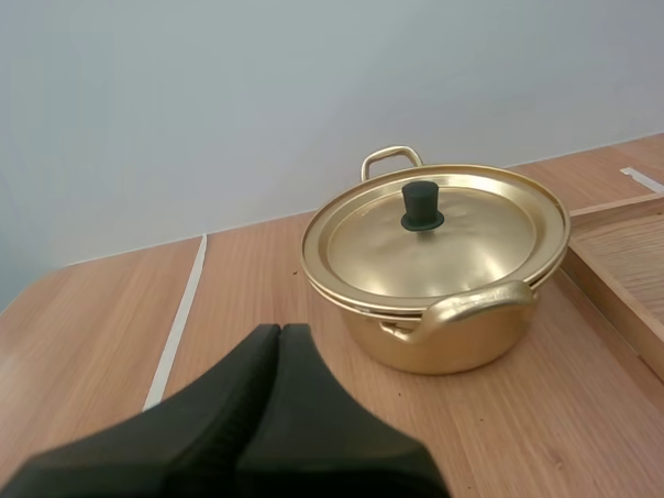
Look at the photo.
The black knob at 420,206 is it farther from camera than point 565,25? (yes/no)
no
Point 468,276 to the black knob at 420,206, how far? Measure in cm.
approximately 5.6 cm
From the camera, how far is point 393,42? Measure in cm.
approximately 41.3 cm
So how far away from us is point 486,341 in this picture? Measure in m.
approximately 0.242 m
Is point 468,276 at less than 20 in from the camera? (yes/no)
yes
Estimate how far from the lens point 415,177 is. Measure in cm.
approximately 34.7 cm
